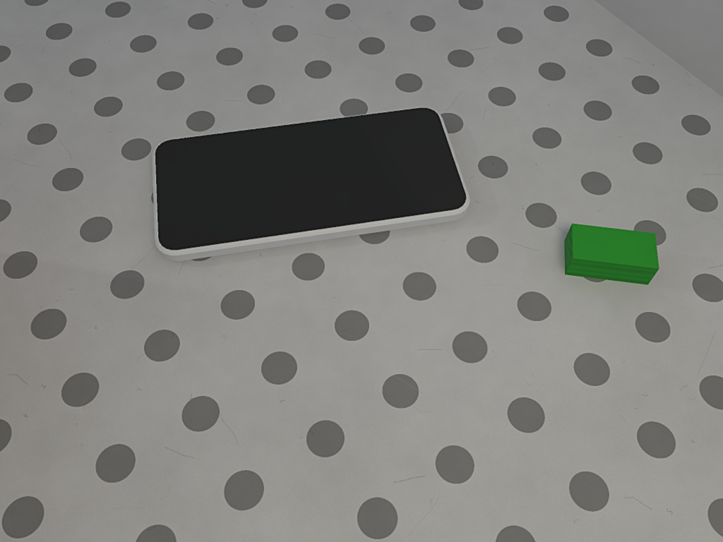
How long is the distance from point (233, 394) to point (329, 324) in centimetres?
5.3

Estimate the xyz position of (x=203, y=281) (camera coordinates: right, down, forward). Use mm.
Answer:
(-75, 5, 328)

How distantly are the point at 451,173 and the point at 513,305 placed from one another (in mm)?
78

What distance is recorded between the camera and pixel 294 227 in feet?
1.099

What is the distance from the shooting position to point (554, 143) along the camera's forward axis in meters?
0.377

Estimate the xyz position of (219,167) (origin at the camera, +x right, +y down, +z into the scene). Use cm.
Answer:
(-7.3, -5.3, 35.5)

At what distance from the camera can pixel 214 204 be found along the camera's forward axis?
34.2 cm

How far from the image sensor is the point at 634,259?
320mm

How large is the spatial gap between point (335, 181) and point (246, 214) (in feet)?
0.157

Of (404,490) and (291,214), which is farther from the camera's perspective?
(291,214)

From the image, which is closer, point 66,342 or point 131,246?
point 66,342

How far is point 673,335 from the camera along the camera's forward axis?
0.315m

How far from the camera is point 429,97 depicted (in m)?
0.396

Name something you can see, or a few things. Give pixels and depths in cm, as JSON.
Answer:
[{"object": "phone", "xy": [304, 183], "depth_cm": 35.0}]

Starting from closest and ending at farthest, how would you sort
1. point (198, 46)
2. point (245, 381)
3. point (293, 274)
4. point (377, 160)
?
point (245, 381), point (293, 274), point (377, 160), point (198, 46)

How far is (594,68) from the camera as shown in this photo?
1.346 ft

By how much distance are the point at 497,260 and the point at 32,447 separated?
0.222 meters

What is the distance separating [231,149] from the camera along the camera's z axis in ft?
1.187
